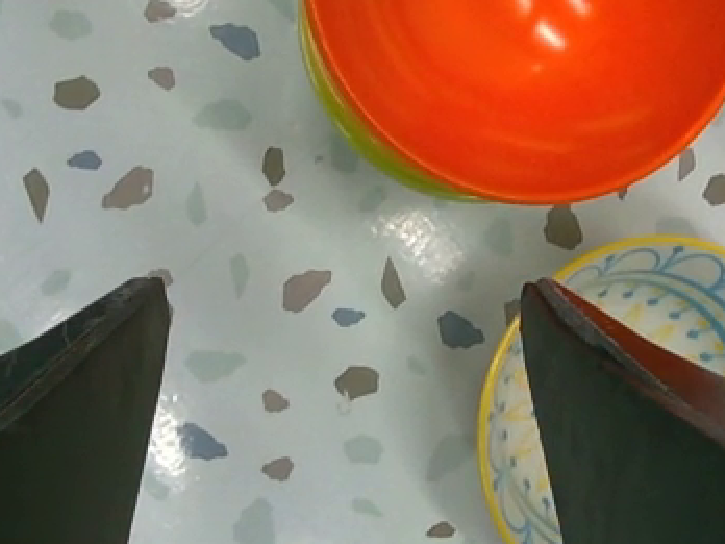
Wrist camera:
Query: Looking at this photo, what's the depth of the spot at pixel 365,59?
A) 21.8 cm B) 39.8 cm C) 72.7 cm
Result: A)
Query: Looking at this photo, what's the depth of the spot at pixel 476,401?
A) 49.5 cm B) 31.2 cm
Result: B)
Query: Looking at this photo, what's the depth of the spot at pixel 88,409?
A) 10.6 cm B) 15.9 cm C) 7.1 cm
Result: A)
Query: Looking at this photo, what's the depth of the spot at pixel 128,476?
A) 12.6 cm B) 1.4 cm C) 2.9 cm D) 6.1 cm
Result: A)
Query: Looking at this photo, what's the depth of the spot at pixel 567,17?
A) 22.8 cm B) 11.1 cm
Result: A)
